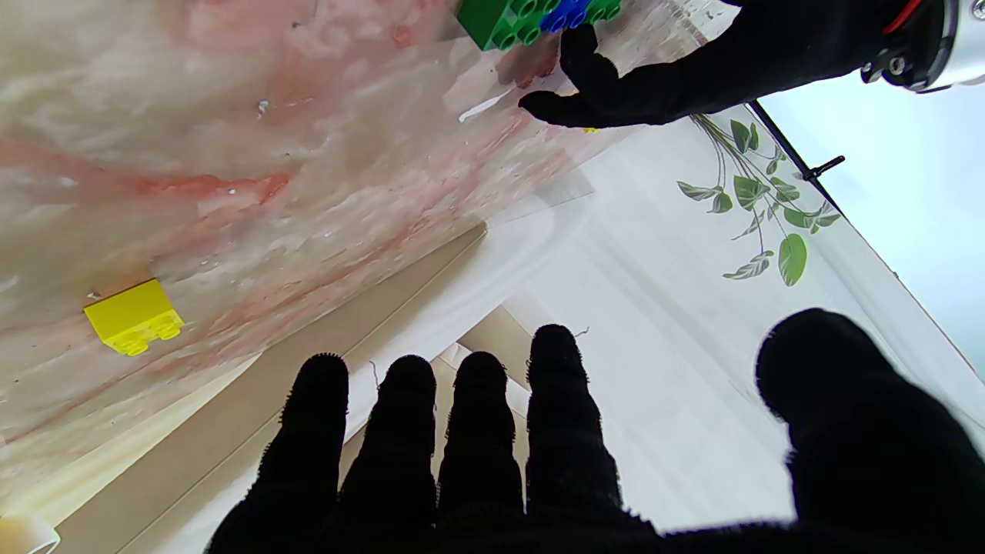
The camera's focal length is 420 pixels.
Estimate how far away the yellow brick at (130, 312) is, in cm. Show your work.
Physical span ≈ 3.3 cm
Endpoints: (120, 291), (148, 347)
Span in the image = √((148 - 120)² + (347 - 291)²) = 63 px
Distance from the camera = focal length · physical span / span in the image = 420 · 3.3 / 63 = 22.0 cm
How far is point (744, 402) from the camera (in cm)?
70.2
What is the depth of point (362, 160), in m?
0.24
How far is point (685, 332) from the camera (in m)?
0.71
